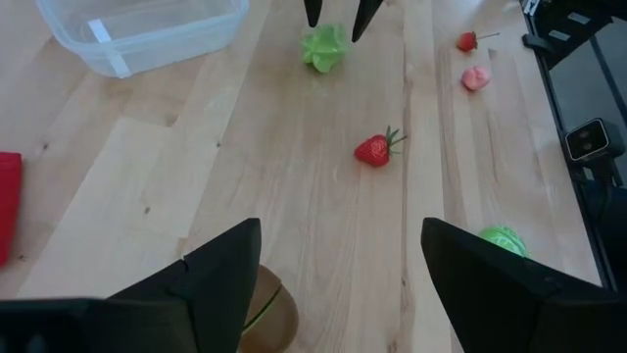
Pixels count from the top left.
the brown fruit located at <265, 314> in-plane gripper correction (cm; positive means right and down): (-4.2, 9.5)
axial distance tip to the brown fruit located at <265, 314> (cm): 6.5
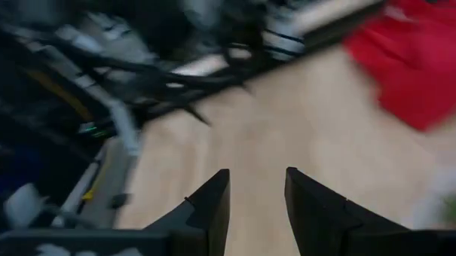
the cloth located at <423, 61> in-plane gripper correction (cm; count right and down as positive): (23.0, -3.8)
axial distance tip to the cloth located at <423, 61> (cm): 22.4
